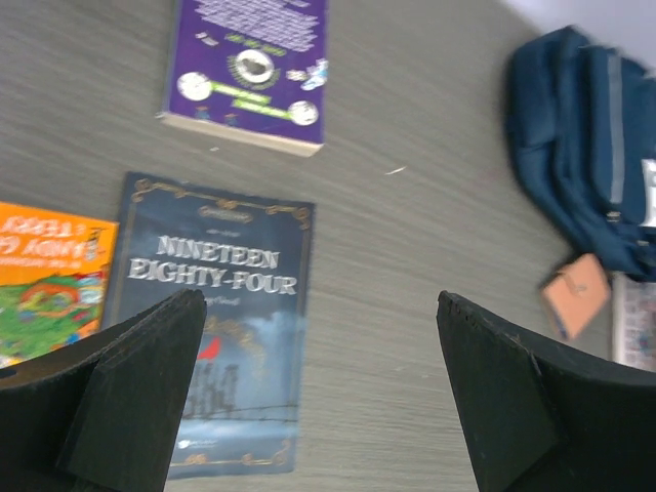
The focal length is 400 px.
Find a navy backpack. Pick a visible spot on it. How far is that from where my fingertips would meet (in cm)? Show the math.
Where the fingertips would meet: pixel (319, 297), depth ≈ 14.9 cm
Navy backpack: pixel (581, 101), depth ≈ 50.0 cm
Ahead = object depth − fingertip depth = 50.0 − 14.9 = 35.1 cm
Right of the fingertips ≈ 32.1 cm
Down from the fingertips ≈ -20.2 cm
Distance = √(ahead² + right² + down²) = √(35.1² + 32.1² + (-20.2)²) = 51.7 cm
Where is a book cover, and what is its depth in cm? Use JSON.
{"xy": [55, 253], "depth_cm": 25.1}
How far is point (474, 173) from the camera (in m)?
0.48
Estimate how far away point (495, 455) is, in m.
0.10
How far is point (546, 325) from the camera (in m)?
0.51
